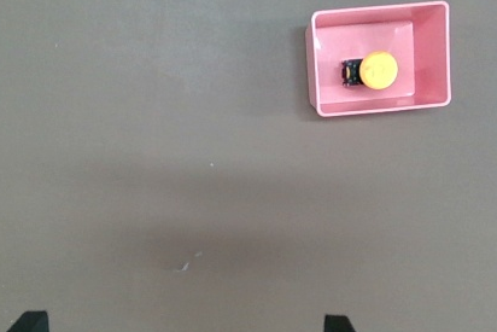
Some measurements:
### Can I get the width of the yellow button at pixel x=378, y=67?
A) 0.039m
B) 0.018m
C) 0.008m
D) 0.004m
A

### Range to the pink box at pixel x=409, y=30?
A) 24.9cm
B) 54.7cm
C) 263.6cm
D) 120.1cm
B

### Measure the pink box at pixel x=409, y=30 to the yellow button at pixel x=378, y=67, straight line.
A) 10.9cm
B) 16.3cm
A

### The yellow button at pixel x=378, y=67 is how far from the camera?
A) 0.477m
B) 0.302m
A

